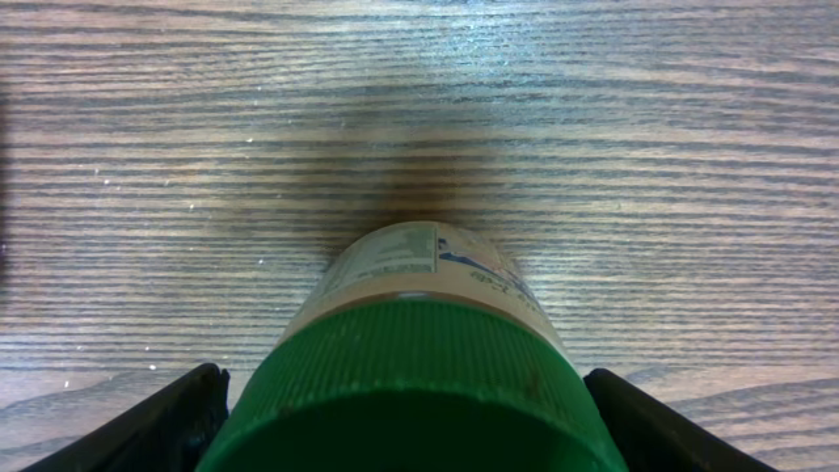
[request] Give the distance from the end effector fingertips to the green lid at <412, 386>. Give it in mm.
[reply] ~47 millimetres
